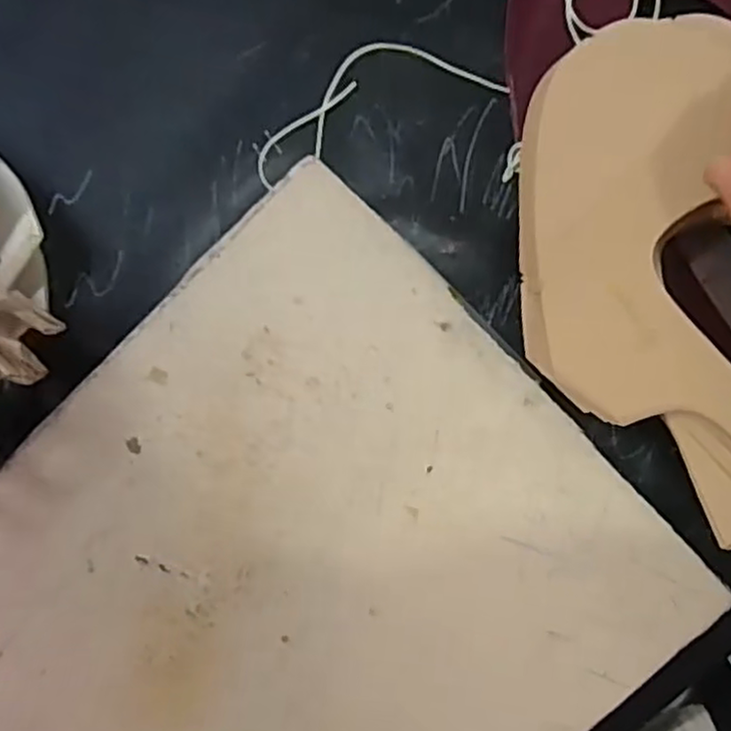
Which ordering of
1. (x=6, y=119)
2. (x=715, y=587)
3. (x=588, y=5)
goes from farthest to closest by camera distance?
(x=6, y=119) → (x=588, y=5) → (x=715, y=587)

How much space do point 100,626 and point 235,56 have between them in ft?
0.99

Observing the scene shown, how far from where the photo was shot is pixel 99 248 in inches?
15.50

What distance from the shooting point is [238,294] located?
35.0 cm

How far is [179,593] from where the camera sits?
0.33 meters

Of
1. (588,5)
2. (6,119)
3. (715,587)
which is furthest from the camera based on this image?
(6,119)

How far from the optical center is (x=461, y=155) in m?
0.37

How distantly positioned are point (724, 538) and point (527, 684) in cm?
11.8

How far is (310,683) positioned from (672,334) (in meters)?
0.24

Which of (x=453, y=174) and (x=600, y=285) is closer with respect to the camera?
(x=600, y=285)

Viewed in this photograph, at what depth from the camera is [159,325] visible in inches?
13.93

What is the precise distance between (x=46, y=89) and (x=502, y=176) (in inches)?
9.75

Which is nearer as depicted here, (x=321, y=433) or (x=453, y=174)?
(x=321, y=433)

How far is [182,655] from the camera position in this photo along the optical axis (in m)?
0.33

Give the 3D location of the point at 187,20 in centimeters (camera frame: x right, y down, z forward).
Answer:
(-8.9, -17.2, 40.5)

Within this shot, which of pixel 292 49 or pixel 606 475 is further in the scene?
pixel 292 49

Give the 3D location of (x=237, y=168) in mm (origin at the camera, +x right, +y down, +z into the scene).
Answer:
(-63, -96, 385)

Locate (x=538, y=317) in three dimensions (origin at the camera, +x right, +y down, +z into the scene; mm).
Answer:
(84, -20, 323)

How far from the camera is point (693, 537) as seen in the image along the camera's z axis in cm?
31.8

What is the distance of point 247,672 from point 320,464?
4.34 inches

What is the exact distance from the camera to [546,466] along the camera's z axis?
315mm

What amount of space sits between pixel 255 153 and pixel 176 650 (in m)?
0.26

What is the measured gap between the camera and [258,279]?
35.0 centimetres
